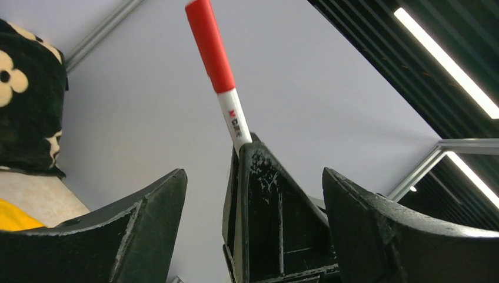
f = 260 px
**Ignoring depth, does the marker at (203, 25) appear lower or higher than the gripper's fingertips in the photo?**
higher

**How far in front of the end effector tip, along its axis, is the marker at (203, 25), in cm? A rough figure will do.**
about 3 cm

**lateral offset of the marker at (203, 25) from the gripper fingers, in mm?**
22 mm to the left

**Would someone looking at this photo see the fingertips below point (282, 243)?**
no

